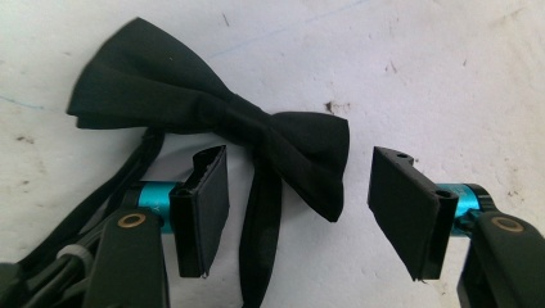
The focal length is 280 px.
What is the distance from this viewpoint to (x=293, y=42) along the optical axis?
12.2cm

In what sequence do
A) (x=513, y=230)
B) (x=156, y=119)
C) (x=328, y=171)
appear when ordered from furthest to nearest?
1. (x=328, y=171)
2. (x=156, y=119)
3. (x=513, y=230)

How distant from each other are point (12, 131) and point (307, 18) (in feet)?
0.40

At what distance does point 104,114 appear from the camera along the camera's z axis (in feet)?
0.27

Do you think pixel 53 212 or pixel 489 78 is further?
pixel 489 78

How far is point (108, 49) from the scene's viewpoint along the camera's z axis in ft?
0.30

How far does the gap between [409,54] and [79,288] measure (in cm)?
15.6

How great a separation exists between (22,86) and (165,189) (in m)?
0.07

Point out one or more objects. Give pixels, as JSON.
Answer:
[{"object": "black bow tie", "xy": [246, 122]}]

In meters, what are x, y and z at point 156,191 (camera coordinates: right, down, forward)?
(-0.031, 0.010, 0.073)

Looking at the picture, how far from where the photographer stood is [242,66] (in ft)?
0.38

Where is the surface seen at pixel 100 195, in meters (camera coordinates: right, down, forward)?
(-0.058, 0.014, 0.094)

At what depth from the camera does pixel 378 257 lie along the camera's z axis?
0.415ft

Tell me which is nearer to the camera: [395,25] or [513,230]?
[513,230]

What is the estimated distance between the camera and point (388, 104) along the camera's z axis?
13.3 cm

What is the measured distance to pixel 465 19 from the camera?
0.15 m

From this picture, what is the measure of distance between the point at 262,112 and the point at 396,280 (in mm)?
99

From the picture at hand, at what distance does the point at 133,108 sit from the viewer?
0.09 metres
